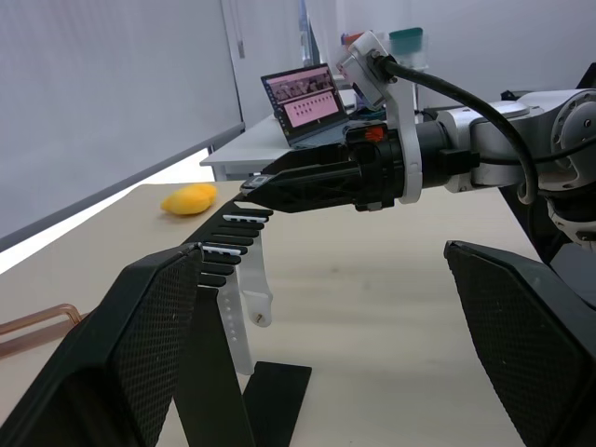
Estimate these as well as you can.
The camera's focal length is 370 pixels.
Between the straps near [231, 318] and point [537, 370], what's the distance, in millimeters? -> ~165mm.
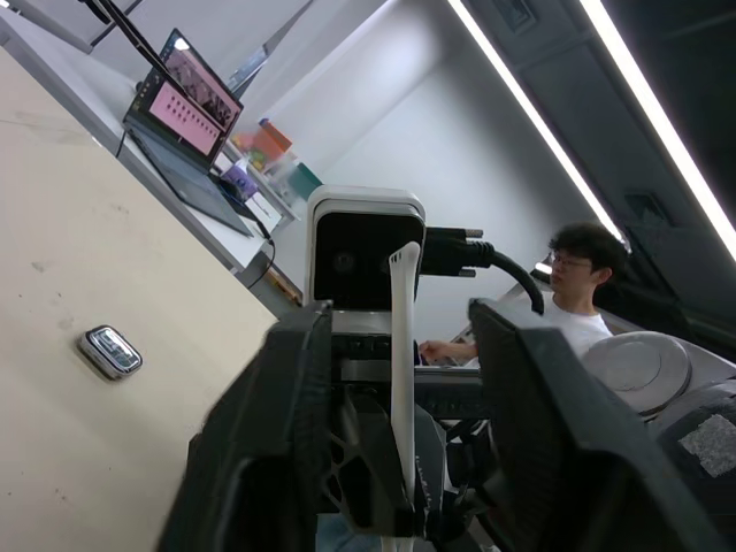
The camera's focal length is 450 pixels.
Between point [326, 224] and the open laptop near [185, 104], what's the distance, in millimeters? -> ~953mm.
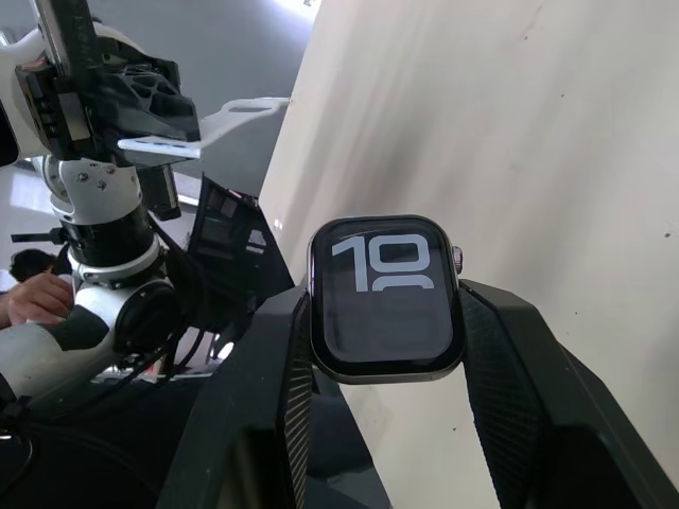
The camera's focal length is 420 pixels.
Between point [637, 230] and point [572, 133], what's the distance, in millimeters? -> ~49mm.
